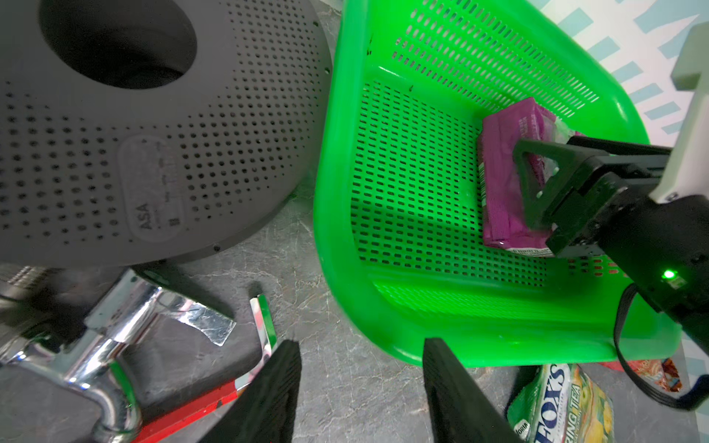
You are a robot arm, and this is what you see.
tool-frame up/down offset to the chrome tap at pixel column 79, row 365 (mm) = 27 down
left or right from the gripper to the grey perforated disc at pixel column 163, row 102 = left
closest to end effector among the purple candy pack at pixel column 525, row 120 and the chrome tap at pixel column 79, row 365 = chrome tap
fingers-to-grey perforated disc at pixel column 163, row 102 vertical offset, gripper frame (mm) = 80 up
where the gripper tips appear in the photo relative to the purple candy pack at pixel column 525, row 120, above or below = below
